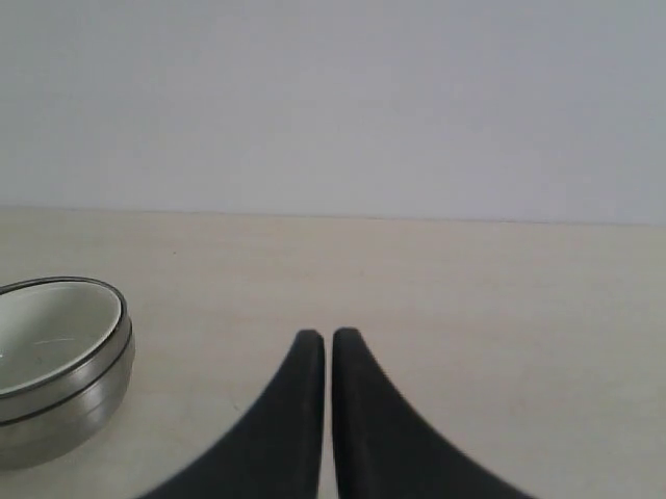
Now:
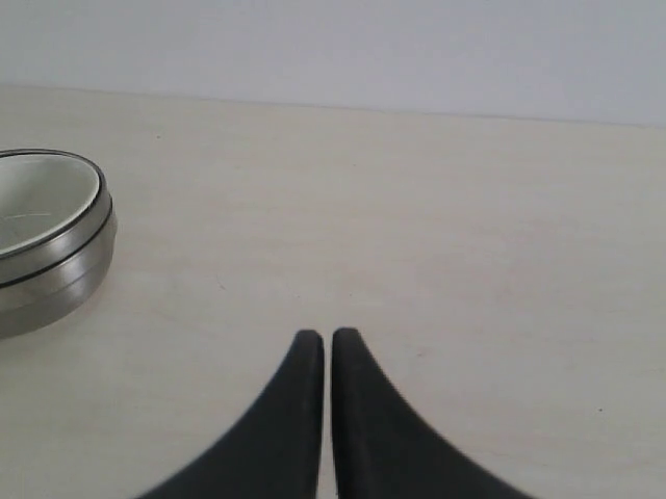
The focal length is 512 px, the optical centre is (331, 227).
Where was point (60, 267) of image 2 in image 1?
[82, 395]
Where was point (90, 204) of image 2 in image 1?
[112, 329]
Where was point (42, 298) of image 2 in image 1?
[62, 428]
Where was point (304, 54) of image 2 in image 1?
[310, 173]
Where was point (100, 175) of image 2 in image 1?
[121, 300]
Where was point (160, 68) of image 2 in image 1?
[177, 189]
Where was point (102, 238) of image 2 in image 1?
[122, 363]
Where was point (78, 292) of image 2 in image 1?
[96, 420]
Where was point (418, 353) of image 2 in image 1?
hidden
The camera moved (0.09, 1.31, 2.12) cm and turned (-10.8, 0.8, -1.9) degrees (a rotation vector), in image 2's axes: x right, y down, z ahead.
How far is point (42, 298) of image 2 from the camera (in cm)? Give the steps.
Same point in image 1: (62, 428)
Lens distortion: small
With the camera's turn undone = (62, 428) rotated by (10.8, -0.8, 1.9) degrees = (62, 316)
Disparity in x = 62 - 42 = 20 px
Pixels from centre = 62 - 331 = -269 px
Depth = (focal length * move right - pixels from centre * move ahead) / disparity = (512 * 0.09 - (-269) * 2.12) / 20 = (46.08 - (-570.28)) / 20 = 616.36 / 20 = 30.8 cm
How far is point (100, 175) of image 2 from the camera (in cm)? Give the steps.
Same point in image 1: (121, 300)
Lens distortion: small
With the camera's turn undone = (121, 300) rotated by (10.8, -0.8, 1.9) degrees = (114, 196)
Disparity in y = 196 - 175 = 21 px
Pixels from centre = 196 - 227 = -31 px
Depth = (focal length * move down - pixels from centre * move ahead) / disparity = (512 * 1.31 - (-31) * 2.12) / 21 = (670.72 - (-65.72)) / 21 = 736.44 / 21 = 35.1 cm
